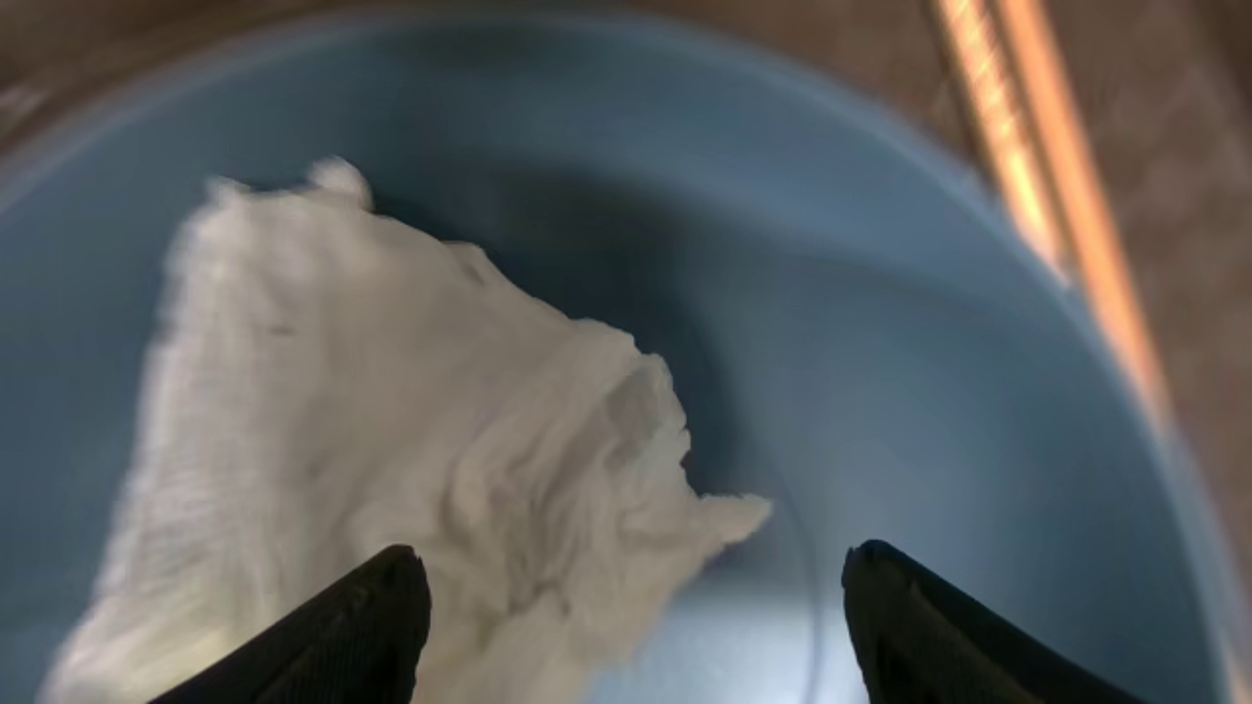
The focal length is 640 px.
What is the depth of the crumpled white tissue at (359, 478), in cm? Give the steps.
Actual size ~ 9.9 cm
Endpoints: (140, 415), (693, 574)
Size in the image = sqrt((693 - 140)**2 + (574 - 415)**2) = 575 px
Distance = focal length * actual size / size in the image = 640 * 9.9 / 575 = 11.0 cm
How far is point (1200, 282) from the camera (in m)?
0.136
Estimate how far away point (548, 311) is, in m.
0.117
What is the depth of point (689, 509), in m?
0.115
